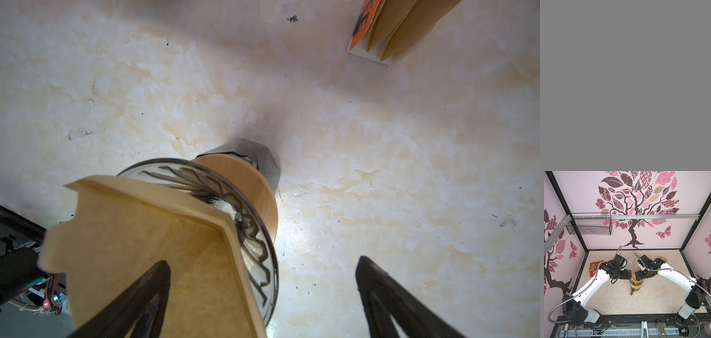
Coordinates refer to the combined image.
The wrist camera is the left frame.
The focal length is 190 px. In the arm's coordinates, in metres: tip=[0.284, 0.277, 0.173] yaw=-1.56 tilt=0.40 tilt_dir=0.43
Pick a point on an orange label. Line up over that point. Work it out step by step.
Orange label: at (365, 24)
Spot straight below the gripper: (260, 266)
Error right in the picture ≈ 0.085 m
Error up in the picture ≈ 0.166 m
Picture right, in the arm's axes = (cos(yaw), sin(yaw)) = (cos(-1.56), sin(-1.56)) = (0.011, -1.000)
Picture up, in the arm's axes = (-sin(yaw), cos(yaw)) = (1.000, 0.011)
Move = error right × picture right + error up × picture up = 0.085 × (0.011, -1.000) + 0.166 × (1.000, 0.011) = (0.167, -0.083) m
Target = tip + move = (0.284, 0.277) + (0.167, -0.083) = (0.451, 0.194) m
Length of the move = √(0.167² + (-0.083)²) = 0.186 m
Lined up before the move (within 0.02 m)? 0.186 ≥ 0.02, so no
